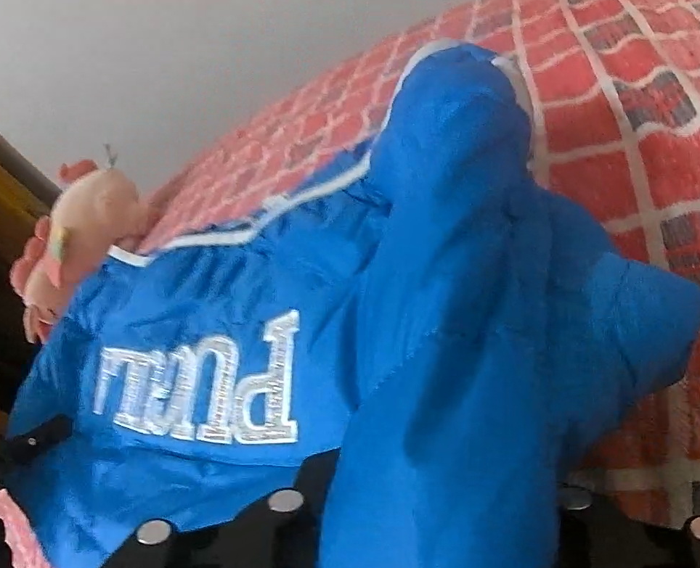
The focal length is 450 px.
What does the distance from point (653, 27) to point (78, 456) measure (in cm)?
50.9

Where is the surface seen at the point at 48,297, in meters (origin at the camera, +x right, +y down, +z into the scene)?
(-0.488, 0.016, 0.596)

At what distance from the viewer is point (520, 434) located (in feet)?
0.221

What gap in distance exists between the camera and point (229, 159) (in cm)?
52.3

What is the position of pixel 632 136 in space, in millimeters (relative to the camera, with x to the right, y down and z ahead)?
(136, -75, 179)

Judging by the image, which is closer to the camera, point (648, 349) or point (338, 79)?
point (648, 349)

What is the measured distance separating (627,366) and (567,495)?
3.9 cm

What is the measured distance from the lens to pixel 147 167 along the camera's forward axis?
1.364 meters

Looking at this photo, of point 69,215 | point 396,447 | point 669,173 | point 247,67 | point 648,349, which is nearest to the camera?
point 396,447

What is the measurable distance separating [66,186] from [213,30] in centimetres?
54.1

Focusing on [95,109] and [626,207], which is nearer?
[626,207]

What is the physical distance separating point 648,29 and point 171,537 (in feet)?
1.128

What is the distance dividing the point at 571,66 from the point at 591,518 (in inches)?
10.53

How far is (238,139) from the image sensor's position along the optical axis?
1.809 ft

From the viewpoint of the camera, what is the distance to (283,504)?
8.1 cm

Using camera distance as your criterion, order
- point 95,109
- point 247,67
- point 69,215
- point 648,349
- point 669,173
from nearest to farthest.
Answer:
point 648,349, point 669,173, point 69,215, point 247,67, point 95,109

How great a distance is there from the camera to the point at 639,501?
0.105 metres

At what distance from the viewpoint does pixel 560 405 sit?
3.50 inches

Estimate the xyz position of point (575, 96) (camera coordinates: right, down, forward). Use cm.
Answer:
(12.6, -11.1, 21.8)

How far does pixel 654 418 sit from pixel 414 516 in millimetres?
105

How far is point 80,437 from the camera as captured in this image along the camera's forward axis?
29.2cm

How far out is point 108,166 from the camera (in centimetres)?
60.1

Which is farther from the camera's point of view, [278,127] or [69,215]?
[69,215]
